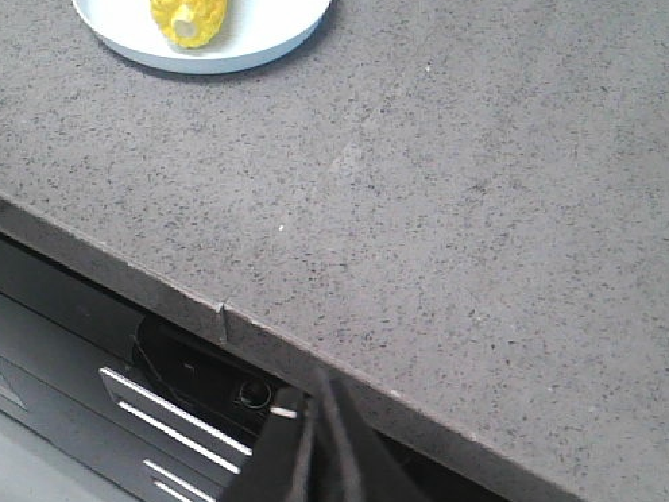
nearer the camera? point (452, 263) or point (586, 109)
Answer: point (452, 263)
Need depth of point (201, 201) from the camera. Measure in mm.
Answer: roughly 372 millimetres
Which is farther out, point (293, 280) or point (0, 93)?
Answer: point (0, 93)
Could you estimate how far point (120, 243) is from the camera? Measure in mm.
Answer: roughly 350 millimetres
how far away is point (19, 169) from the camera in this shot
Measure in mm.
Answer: roughly 376 millimetres
